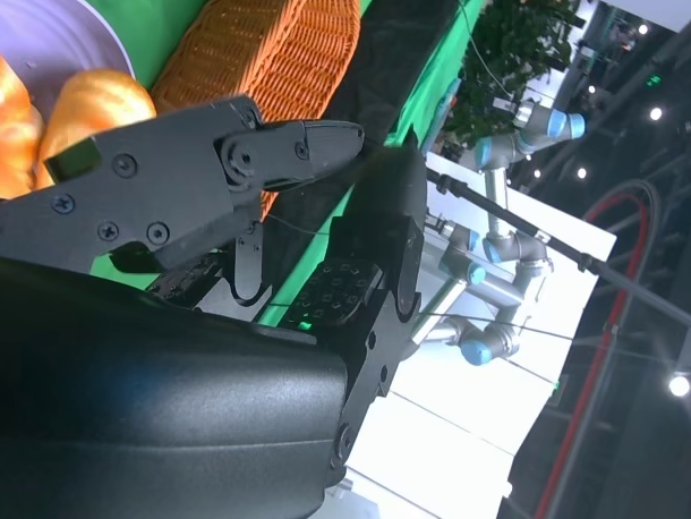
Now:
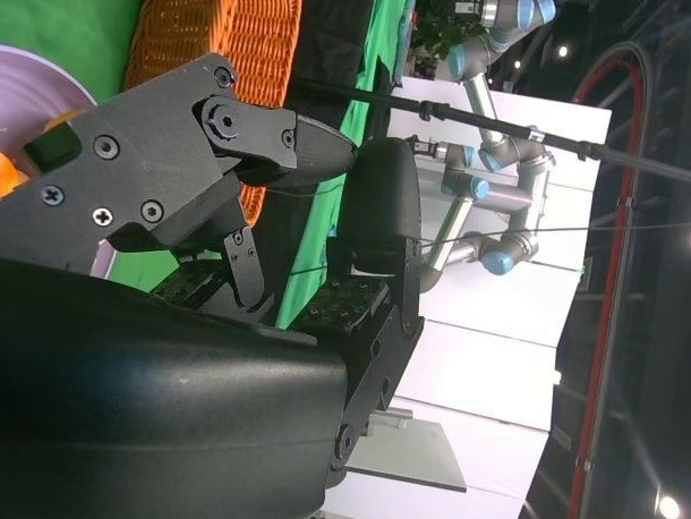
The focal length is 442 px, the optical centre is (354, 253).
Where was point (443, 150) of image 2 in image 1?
[450, 228]
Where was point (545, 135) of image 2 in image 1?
[551, 238]
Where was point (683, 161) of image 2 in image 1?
[674, 304]
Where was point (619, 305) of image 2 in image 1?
[585, 430]
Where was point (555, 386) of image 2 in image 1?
[504, 499]
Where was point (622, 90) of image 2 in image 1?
[629, 222]
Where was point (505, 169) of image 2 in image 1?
[504, 264]
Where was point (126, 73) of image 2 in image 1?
[171, 56]
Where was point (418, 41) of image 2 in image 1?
[451, 126]
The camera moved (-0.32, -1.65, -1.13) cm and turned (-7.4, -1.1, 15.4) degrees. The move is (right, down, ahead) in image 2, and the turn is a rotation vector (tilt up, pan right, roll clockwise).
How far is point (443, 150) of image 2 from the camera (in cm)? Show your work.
In image 1: (450, 228)
Lens distortion: small
With the camera's turn undone = (450, 228) rotated by (7.4, 1.1, -15.4) degrees = (443, 144)
Shift in y = 144 - 150 = -6 px, too small to triangulate
Estimated depth: about 155.2 cm
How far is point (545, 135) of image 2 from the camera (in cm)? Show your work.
In image 1: (551, 238)
Lens distortion: small
With the camera's turn undone = (551, 238) rotated by (7.4, 1.1, -15.4) degrees = (546, 126)
Shift in y = 126 - 135 = -9 px, too small to triangulate
Estimated depth: about 94.2 cm
